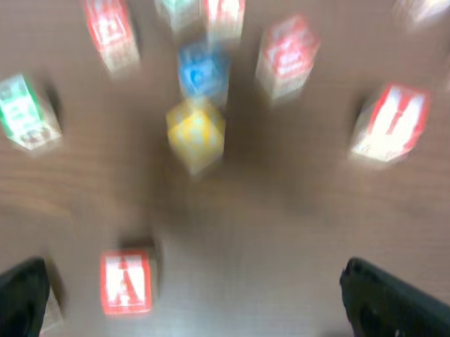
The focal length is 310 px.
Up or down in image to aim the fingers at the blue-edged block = up
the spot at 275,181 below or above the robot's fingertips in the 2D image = above
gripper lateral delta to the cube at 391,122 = right: 14 centimeters
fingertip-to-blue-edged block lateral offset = right: 1 centimeter
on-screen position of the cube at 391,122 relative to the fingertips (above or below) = above
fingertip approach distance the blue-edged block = 17 centimeters
